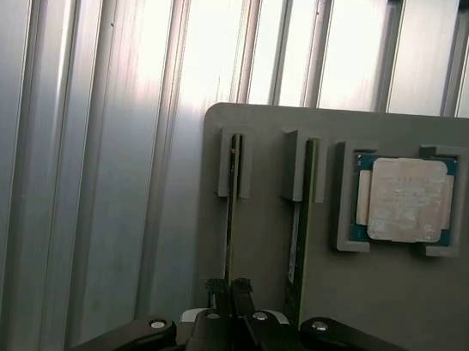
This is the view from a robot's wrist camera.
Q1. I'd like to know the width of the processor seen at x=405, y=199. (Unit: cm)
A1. 5.0

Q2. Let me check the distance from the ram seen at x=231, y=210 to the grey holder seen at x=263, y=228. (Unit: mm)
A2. 31

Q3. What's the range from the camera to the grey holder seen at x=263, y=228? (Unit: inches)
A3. 7.4

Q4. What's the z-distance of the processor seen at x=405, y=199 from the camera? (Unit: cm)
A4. 17.3

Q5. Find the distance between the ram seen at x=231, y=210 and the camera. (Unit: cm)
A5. 16.7

